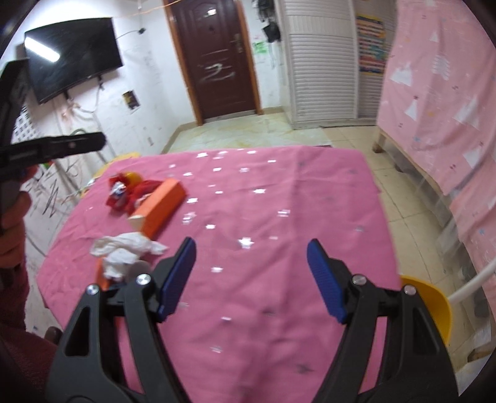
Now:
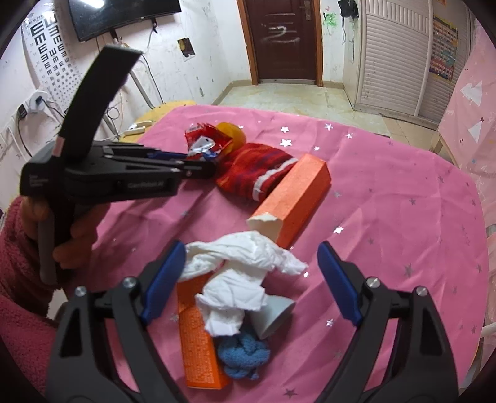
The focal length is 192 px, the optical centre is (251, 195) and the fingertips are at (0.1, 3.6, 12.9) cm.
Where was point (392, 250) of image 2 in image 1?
[229, 230]
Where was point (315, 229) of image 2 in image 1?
[173, 226]
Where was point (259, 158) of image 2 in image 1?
[143, 189]
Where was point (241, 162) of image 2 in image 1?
[134, 193]
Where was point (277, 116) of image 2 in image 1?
[169, 157]
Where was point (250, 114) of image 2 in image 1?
[153, 160]
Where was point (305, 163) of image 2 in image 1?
[164, 185]
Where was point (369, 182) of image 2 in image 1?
[223, 186]
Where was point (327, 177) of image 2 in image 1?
[182, 190]
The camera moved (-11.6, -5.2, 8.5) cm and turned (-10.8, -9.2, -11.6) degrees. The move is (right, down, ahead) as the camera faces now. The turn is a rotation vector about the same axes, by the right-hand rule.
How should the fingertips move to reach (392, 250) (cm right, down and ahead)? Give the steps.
Same point in image 1: (229, 230)
Lens distortion: too large to triangulate
Depth by eye ~ 12.8 cm
Right of the camera ~ 12.3 cm
Down from the camera ~ 4.8 cm
From the fingertips = (right, down, depth) - fingertips = (12.3, 4.8, 12.8) - (0.1, 3.6, 12.9) = (12.2, 1.2, -0.1) cm
Between the fingers? no
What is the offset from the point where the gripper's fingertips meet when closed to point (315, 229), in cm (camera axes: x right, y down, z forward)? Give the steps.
Same point in image 1: (173, 226)
Lens distortion: too large to triangulate
Depth by eye ~ 15.4 cm
Right of the camera ~ 5.4 cm
Down from the camera ~ 2.9 cm
From the fingertips = (right, down, depth) - fingertips = (5.4, 2.9, 15.4) - (0.1, 3.6, 12.9) = (5.3, -0.7, 2.5) cm
Between the fingers? no
